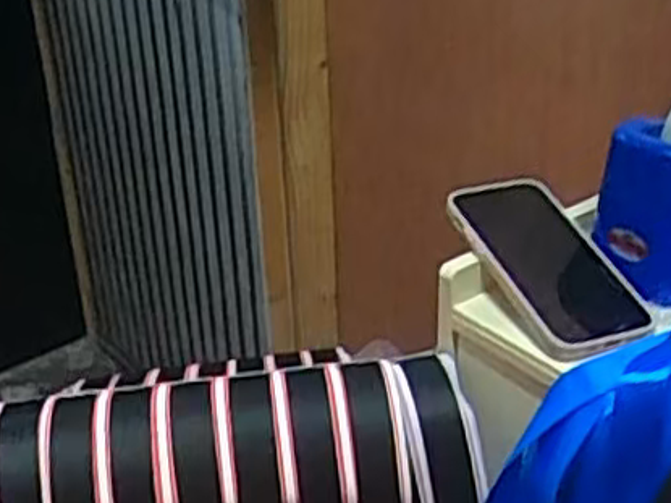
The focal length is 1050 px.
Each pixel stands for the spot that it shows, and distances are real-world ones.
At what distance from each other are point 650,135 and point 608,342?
5.63 inches

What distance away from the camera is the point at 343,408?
63.7 cm

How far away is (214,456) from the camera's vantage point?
0.628 m

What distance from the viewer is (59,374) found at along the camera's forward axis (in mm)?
2138

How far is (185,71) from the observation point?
1.537 m

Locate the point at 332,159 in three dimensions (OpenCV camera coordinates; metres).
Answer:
(-0.004, -0.121, 1.376)

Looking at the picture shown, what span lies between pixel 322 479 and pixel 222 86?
847 mm

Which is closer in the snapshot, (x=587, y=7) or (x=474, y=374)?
(x=474, y=374)

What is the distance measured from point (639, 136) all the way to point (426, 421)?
223 millimetres

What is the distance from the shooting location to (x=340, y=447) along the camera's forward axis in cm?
63.0

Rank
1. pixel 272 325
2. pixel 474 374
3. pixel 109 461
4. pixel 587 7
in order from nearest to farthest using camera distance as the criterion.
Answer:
pixel 109 461 → pixel 474 374 → pixel 587 7 → pixel 272 325

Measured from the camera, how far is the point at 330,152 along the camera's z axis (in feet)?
4.503

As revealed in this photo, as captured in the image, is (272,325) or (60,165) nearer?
(272,325)

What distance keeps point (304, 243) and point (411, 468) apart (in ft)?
2.798

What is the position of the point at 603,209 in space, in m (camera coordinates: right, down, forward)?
(0.175, -0.027, 0.680)

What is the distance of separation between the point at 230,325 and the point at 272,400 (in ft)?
3.938

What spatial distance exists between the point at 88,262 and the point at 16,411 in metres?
1.809

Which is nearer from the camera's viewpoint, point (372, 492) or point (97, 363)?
point (372, 492)

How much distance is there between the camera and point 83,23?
6.900 feet

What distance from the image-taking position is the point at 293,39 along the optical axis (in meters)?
1.385

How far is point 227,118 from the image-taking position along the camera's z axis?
4.771 feet

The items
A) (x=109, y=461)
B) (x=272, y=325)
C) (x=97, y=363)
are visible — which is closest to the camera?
(x=109, y=461)

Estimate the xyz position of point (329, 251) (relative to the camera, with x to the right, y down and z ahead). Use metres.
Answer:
(-0.009, 0.000, 1.505)
